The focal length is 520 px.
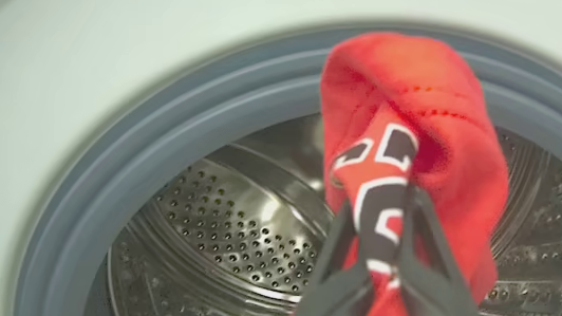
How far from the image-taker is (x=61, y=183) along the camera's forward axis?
0.788ft

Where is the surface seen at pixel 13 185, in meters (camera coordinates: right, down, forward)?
(-0.108, 0.012, 0.242)

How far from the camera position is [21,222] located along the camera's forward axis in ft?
0.815

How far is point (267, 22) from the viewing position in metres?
0.208

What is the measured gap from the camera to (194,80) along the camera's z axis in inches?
8.59

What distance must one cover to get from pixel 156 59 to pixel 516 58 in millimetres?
144

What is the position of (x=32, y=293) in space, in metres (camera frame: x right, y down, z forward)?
(-0.109, 0.061, 0.259)

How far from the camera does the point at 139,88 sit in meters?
0.222

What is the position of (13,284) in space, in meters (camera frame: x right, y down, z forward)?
(-0.118, 0.058, 0.261)

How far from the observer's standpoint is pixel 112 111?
22.7 cm

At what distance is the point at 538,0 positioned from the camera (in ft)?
0.636

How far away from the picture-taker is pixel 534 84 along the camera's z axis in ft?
0.671

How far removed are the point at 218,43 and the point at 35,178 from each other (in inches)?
3.78

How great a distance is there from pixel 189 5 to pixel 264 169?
43.6 cm

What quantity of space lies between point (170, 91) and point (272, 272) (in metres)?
0.527

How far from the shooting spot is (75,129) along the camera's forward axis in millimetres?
231

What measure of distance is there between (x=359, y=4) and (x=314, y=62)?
0.029 m
